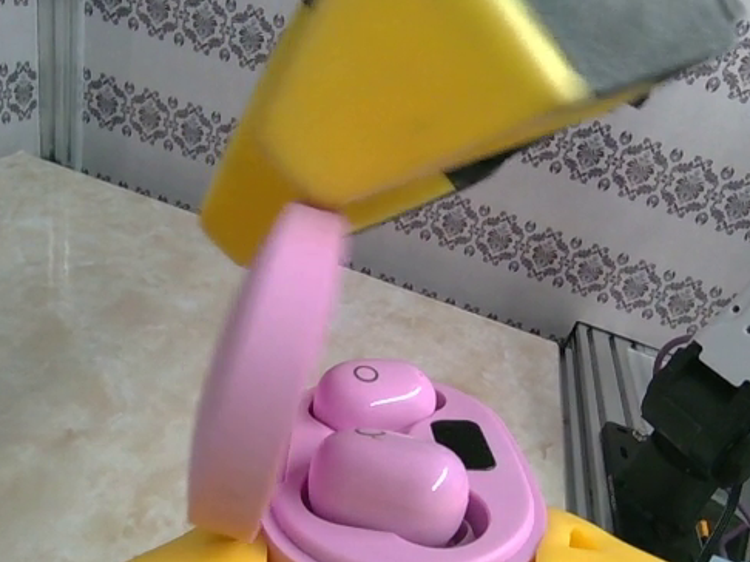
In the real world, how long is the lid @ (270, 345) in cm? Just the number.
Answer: 4.1
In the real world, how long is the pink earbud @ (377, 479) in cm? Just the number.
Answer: 2.1
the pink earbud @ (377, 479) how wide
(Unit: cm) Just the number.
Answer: 1.2
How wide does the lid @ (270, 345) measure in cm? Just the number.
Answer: 1.1
